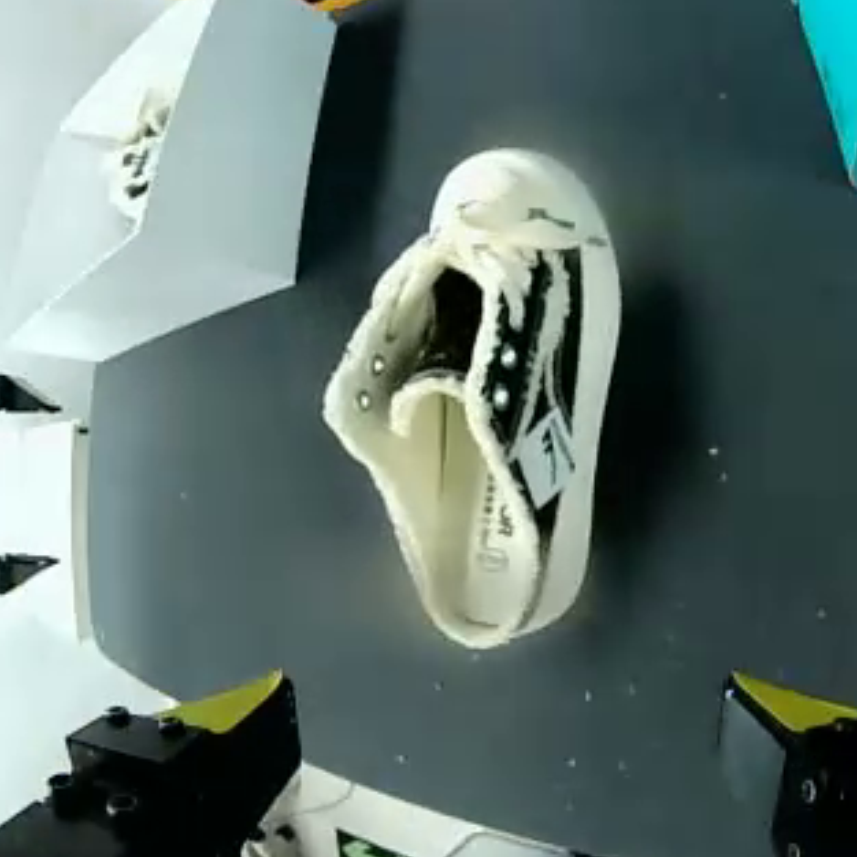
As the crow flies, the shoe located at (480,401) to the white shoebox located at (179,168) is 11 inches.
Edge to edge, the shoe located at (480,401) spans 5 inches.
Comparing the shoe located at (480,401) with the white shoebox located at (179,168), the object at greater depth is the white shoebox.
